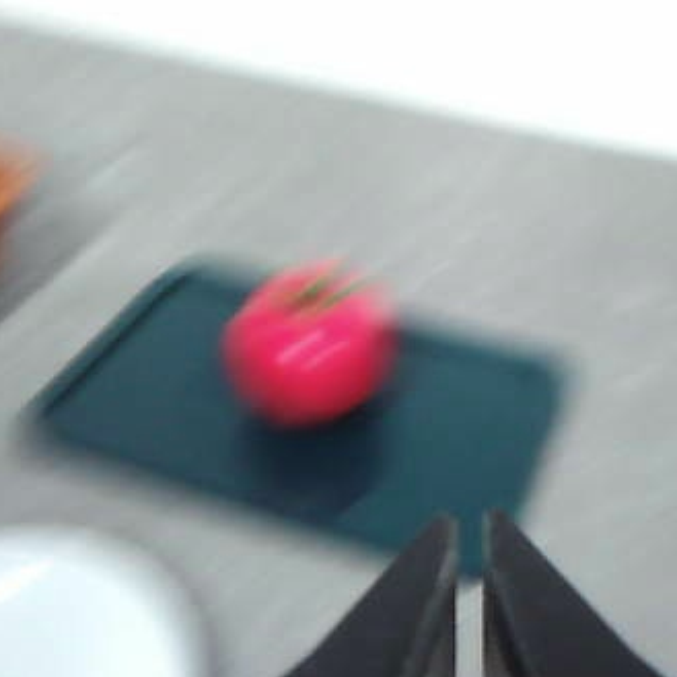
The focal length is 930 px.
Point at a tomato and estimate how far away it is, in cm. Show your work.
Position in the image: (305, 346)
Edges: (254, 290), (365, 401)
Size in the image = √((365 - 254)² + (401 - 290)²) = 157 px
Physical size ≈ 8.1 cm
Distance = focal length × physical size / size in the image = 930 × 8.1 / 157 = 48.0 cm
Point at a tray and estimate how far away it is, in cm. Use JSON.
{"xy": [449, 429], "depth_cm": 49.7}
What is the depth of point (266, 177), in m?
0.673
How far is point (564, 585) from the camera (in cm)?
10.0
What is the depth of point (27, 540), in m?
0.414
